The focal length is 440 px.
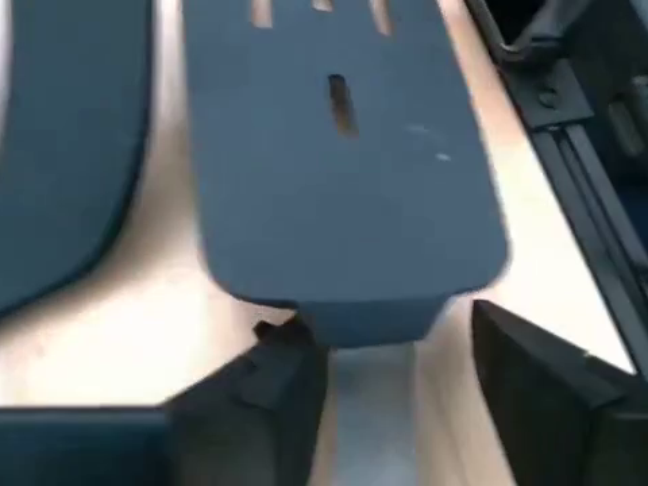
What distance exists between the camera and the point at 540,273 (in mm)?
114

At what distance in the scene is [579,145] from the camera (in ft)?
0.406

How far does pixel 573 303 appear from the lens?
0.112 metres

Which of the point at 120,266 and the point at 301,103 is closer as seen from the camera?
the point at 301,103

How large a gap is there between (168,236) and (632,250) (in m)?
0.124

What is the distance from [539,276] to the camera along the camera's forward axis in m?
0.114

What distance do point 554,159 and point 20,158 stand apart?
0.136 m

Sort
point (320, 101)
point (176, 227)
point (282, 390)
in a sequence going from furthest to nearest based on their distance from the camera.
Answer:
point (176, 227) > point (320, 101) > point (282, 390)

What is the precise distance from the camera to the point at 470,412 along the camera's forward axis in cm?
10.3

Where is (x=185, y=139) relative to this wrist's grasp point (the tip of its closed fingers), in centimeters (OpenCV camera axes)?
(-5.6, -4.7, 0.9)

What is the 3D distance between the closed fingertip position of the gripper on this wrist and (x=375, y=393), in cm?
1.8

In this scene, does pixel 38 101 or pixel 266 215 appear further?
pixel 38 101

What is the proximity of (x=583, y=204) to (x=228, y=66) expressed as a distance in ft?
0.336

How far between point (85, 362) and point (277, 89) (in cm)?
7.1

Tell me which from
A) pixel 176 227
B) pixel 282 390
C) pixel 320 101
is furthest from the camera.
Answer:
pixel 176 227

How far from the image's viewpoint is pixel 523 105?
12.6 cm

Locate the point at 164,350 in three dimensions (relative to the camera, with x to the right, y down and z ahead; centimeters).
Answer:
(-3.6, 2.4, 10.1)

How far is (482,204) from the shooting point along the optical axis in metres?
0.082

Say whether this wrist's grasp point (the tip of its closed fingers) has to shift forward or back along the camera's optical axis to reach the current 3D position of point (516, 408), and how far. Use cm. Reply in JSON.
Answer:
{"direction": "back", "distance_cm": 3.2}

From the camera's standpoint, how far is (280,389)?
66 millimetres

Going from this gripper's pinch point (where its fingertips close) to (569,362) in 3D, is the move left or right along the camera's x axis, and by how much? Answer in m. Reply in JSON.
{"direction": "right", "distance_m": 0.019}

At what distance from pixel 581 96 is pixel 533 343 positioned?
0.296 ft

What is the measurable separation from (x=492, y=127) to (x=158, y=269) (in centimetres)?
10.0

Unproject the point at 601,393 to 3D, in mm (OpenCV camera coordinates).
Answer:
(38, 21, 57)

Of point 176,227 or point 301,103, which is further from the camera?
point 176,227

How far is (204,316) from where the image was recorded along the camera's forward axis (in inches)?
4.11

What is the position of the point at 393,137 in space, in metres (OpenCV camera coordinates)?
(0.014, -0.021, 0.085)
